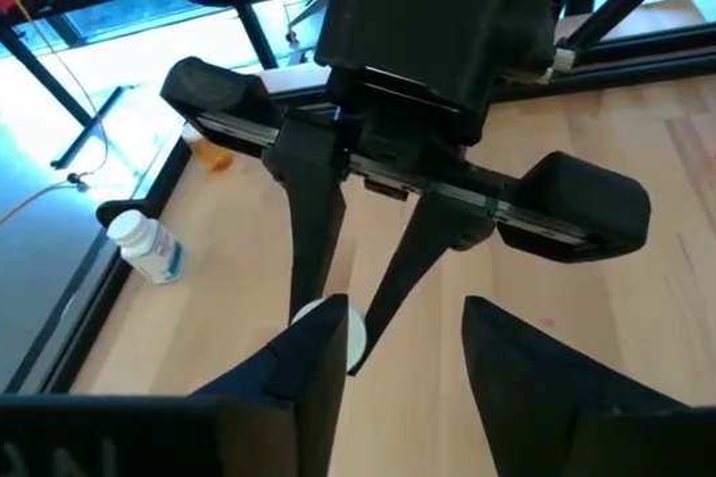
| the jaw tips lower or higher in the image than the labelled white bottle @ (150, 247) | Lower. |
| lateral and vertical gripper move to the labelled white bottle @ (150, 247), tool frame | Left: 249mm, down: 108mm. |
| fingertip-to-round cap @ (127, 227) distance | 440mm. |
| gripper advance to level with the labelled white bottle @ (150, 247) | 338mm. |
